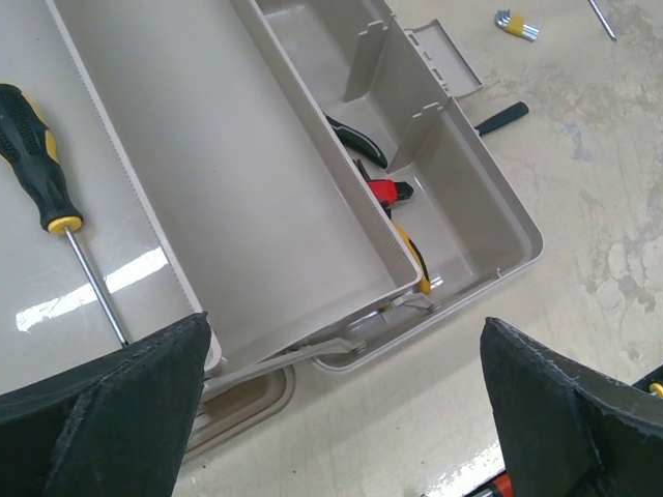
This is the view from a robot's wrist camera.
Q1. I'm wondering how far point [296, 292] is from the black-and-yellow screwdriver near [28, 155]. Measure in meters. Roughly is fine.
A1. They're about 0.16 m apart.

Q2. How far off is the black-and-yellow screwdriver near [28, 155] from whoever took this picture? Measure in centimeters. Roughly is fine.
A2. The depth is 23 cm.

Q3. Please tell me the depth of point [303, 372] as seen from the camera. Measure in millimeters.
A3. Estimated at 409 mm.

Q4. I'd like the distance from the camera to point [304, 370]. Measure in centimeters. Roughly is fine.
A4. I'd estimate 41 cm.

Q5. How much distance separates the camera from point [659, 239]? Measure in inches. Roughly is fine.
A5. I'd estimate 19 in.

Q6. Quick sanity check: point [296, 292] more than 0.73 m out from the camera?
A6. No

